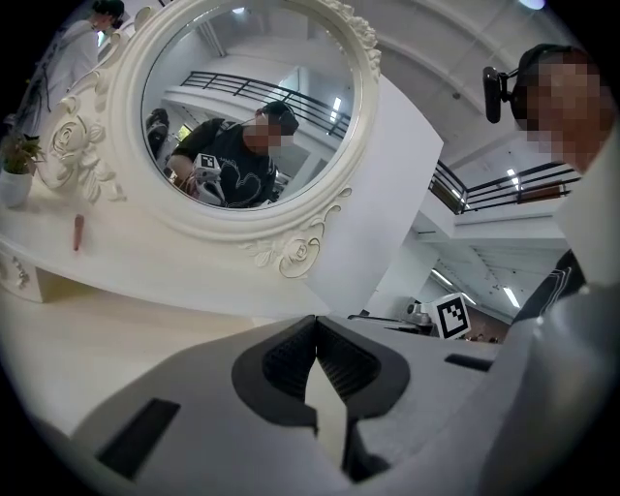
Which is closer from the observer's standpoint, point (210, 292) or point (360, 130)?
point (210, 292)

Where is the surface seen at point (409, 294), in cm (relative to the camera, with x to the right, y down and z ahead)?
(247.4, 122.0, 322.0)

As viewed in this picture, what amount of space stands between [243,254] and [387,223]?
2.143 ft

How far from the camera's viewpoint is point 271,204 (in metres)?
0.296

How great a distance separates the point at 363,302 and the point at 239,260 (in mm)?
645

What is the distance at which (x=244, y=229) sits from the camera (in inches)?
10.09

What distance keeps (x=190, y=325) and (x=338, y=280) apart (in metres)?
0.581

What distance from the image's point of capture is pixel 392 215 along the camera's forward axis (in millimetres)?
666

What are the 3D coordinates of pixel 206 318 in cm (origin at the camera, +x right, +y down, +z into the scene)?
(-20.2, 13.9, 22.9)

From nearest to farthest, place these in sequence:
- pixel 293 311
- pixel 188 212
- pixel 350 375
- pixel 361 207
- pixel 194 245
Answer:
pixel 350 375 < pixel 188 212 < pixel 194 245 < pixel 293 311 < pixel 361 207

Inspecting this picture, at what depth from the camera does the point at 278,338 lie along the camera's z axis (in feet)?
0.223

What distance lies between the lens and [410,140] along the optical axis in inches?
24.39

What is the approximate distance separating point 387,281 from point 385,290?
222mm

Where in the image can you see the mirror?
[242, 116]

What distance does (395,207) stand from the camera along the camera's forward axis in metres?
0.663

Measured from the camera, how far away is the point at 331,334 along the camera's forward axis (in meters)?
0.082

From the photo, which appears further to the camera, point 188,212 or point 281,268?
point 281,268

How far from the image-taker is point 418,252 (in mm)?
3213
